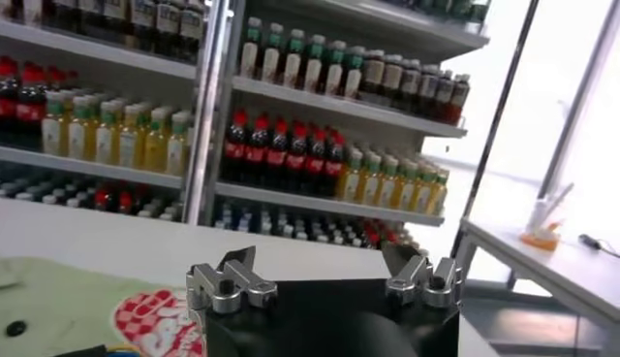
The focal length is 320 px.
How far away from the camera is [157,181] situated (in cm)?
104.5

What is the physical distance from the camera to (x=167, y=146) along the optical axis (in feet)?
3.46

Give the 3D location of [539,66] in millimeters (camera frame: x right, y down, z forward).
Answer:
(1289, -663, 1820)

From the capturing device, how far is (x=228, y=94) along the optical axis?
1.01 metres

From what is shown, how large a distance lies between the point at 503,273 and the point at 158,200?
229.9 centimetres

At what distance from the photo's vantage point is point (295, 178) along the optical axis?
1.15 meters

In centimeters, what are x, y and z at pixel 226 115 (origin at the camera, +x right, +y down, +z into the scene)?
(-28.2, -21.4, 103.3)

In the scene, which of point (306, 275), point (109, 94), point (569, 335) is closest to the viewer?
point (306, 275)

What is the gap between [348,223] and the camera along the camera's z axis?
1.41 metres

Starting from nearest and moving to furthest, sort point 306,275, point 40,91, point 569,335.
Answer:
point 306,275 < point 40,91 < point 569,335

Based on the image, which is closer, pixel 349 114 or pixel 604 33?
pixel 349 114

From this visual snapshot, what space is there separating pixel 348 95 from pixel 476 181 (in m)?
0.56

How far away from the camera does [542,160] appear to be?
2.01 meters

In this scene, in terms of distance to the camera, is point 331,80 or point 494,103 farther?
point 494,103

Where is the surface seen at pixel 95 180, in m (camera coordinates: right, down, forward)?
(-0.848, -0.006, 1.237)

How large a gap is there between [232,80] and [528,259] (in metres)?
0.98

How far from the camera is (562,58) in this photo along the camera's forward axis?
1.83 m

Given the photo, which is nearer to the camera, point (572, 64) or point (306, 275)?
point (306, 275)

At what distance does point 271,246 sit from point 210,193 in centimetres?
57.1

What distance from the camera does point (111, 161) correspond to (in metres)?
1.03

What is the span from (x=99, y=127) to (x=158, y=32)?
35.5 centimetres

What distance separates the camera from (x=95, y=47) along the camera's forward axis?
948 mm

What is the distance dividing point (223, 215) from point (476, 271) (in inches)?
73.60
